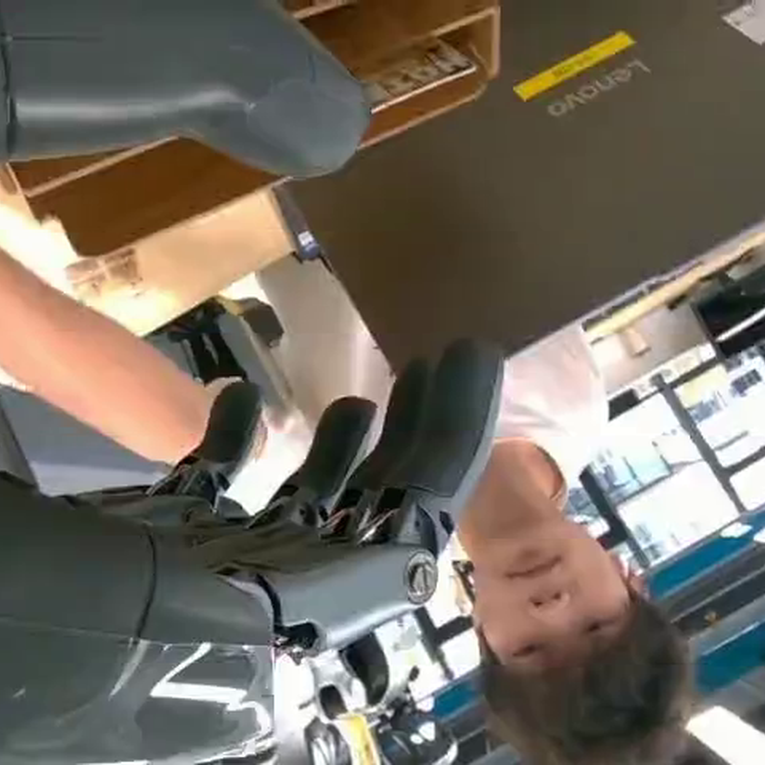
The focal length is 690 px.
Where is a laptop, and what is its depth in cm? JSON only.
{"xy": [671, 115], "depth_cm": 36.4}
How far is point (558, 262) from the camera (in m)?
0.34
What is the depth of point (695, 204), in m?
0.34
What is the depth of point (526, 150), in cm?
37.4
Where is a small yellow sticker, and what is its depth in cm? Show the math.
Location: (606, 48)
Opposite edges: (519, 94), (630, 36)
Apparent size = √((630 − 519)² + (94 − 36)²) = 125 px
Physical size ≈ 7.4 cm
Depth = focal length × physical size ÷ apparent size = 690 × 7.4 ÷ 125 = 40.8 cm
